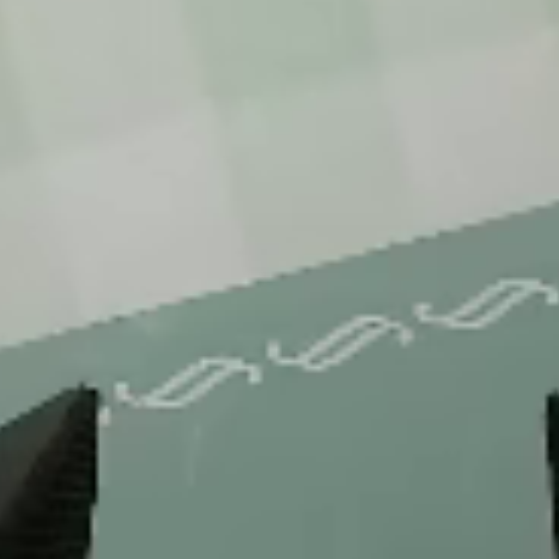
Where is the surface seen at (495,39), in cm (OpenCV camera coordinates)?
(4.7, -5.3, 31.6)

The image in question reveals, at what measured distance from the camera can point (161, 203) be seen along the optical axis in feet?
1.04

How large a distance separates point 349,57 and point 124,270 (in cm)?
6.7

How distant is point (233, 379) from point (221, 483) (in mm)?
24

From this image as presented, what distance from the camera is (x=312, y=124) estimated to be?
31.7 centimetres

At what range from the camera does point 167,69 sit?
12.34 inches

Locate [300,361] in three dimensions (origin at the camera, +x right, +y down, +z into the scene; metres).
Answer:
(0.005, 0.018, 0.326)

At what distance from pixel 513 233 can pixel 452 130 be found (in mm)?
27

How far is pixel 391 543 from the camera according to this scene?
0.34m

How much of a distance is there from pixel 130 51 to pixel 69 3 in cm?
1.6

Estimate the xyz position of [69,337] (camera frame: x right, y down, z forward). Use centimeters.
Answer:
(-4.6, 1.3, 32.3)

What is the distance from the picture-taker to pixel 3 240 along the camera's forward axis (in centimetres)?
31.8

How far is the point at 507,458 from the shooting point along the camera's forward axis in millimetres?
333

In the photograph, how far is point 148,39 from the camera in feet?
1.02

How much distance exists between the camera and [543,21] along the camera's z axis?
12.42 inches

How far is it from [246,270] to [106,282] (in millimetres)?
31

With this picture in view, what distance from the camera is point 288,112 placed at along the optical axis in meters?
0.32
